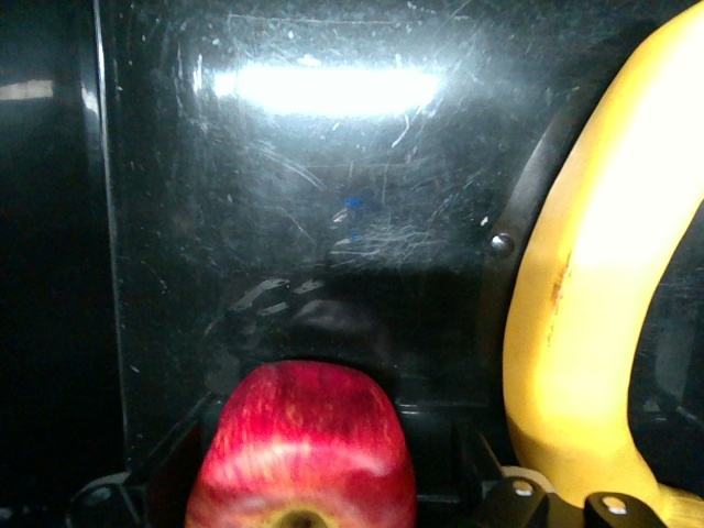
1. Range to pixel x=254, y=184, in centimeters?
roughly 15.6 centimetres
2. glossy box floor visible?
yes
3. Which is the far one, pixel x=161, y=391 or pixel x=583, y=354?
pixel x=161, y=391
4. Tell me the distance between pixel x=142, y=26 and the red apple at x=301, y=429. [centimeters]
roughly 14.5 centimetres
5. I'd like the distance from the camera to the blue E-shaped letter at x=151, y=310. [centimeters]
blue E-shaped letter not found
